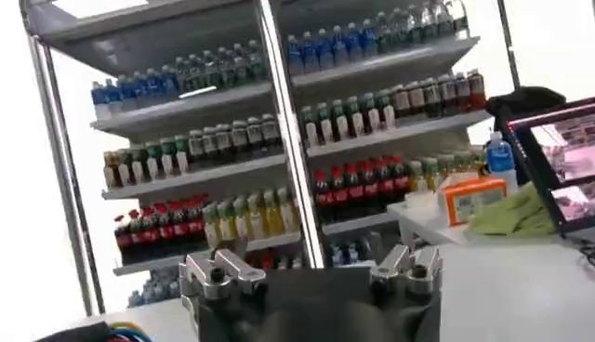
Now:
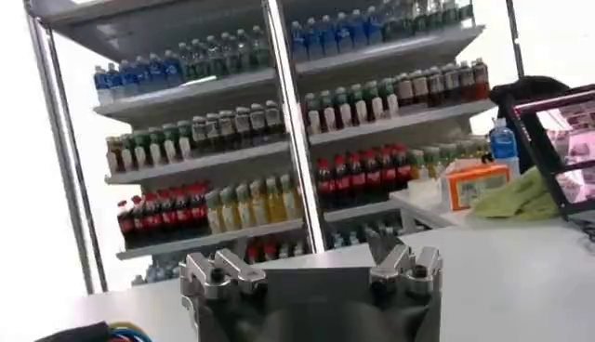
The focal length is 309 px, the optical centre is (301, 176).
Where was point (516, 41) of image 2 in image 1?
[510, 49]
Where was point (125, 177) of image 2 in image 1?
[122, 192]
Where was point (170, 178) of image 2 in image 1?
[167, 193]
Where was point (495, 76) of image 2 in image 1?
[491, 86]
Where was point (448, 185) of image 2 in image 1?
[445, 200]
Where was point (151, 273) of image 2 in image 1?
[148, 288]
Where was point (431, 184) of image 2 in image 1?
[429, 196]
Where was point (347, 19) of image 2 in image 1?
[342, 33]
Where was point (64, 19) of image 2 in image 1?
[62, 37]
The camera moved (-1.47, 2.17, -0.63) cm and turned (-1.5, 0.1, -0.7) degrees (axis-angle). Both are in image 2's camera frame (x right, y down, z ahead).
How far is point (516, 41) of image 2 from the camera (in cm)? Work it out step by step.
Match in image 1: (510, 49)
Lens distortion: small
Corrected for the turn = (510, 49) rotated by (1.5, -0.1, 0.7) degrees = (513, 42)
Parallax in x = 513 − 516 = -3 px, too small to triangulate
Estimated depth ≈ 126.5 cm
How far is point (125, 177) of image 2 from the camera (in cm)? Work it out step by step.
Match in image 1: (122, 192)
Lens distortion: small
Corrected for the turn = (122, 192) rotated by (1.5, -0.1, 0.7) degrees = (121, 182)
Parallax in y = 182 − 177 = 5 px, too small to triangulate
Estimated depth ≈ 145.5 cm
